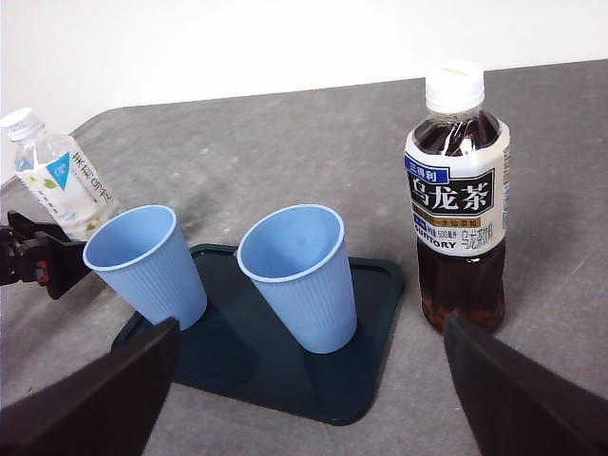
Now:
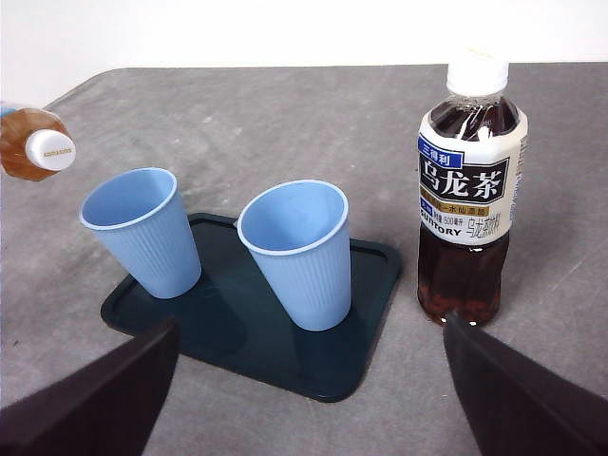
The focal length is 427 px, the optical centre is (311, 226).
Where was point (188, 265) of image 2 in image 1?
[193, 297]
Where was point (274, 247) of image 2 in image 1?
[274, 274]
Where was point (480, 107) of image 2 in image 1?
[460, 123]
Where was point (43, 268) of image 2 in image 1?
[52, 311]
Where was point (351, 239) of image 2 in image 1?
[352, 258]
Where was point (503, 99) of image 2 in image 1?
[482, 113]
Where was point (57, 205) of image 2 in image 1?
hidden
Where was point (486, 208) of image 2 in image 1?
[478, 219]
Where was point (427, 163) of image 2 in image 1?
[415, 180]
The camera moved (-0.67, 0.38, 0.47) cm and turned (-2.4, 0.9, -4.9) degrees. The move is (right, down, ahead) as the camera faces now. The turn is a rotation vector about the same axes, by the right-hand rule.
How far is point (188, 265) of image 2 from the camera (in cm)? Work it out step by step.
Match in image 1: (193, 297)
Lens distortion: small
Without the rotation = (193, 297) rotated by (2.4, -0.9, 4.9) degrees = (182, 268)
Parallax in x = 182 - 188 = -6 px, too small to triangulate
Estimated depth ≈ 40.6 cm
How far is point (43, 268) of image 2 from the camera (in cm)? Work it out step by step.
Match in image 1: (52, 311)
Lens distortion: small
Without the rotation = (52, 311) rotated by (2.4, -0.9, 4.9) degrees = (39, 271)
Parallax in x = 39 - 43 = -4 px, too small to triangulate
Estimated depth ≈ 49.3 cm
